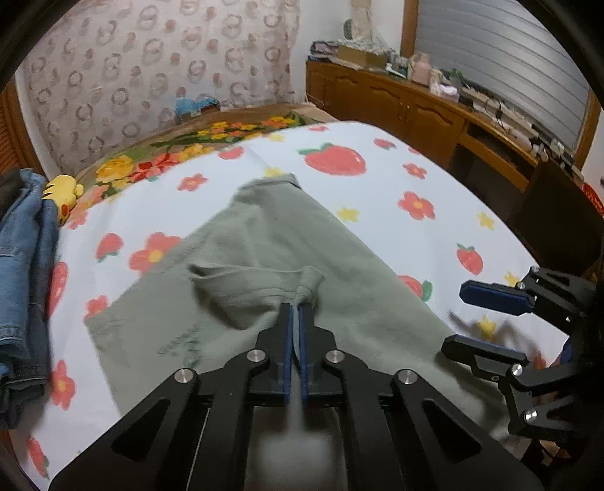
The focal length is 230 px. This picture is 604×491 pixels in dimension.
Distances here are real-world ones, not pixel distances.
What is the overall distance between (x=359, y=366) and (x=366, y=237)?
0.442ft

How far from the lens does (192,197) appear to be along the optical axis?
21.9cm

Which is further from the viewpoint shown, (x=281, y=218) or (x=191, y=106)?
(x=191, y=106)

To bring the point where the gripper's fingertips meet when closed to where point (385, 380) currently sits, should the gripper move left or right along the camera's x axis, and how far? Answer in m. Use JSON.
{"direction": "right", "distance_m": 0.032}

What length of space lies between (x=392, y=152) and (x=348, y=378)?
1.057 feet

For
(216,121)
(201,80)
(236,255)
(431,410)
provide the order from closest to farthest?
(431,410), (236,255), (216,121), (201,80)

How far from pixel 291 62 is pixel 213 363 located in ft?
7.249

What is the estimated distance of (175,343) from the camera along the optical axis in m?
0.122

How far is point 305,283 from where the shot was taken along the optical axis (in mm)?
134

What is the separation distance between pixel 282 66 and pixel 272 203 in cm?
202.8

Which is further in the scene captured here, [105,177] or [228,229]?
[105,177]

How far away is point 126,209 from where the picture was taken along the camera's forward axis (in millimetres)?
211

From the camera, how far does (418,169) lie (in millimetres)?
271

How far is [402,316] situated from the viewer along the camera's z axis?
0.126m

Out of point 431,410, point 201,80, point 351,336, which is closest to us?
point 431,410

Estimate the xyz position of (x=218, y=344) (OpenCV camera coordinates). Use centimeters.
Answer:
(-4.4, 5.1, 12.2)

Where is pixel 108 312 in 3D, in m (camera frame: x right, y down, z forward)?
(-0.144, 0.044, 0.133)

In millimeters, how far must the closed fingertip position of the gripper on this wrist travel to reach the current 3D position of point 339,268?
42

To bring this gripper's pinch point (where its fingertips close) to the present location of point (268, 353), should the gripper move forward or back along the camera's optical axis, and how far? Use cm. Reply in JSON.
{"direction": "back", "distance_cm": 5.2}

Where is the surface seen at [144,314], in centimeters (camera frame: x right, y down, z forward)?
(-10.5, 4.1, 13.4)

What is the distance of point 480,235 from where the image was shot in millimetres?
199

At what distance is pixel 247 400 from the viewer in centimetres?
6.1

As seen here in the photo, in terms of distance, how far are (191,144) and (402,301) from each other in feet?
3.520

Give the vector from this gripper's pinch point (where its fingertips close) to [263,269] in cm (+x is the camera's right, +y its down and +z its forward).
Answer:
(-1.9, -2.6, 0.7)

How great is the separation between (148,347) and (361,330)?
0.431 feet

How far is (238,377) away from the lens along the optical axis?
66 millimetres

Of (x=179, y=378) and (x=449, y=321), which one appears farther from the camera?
(x=449, y=321)
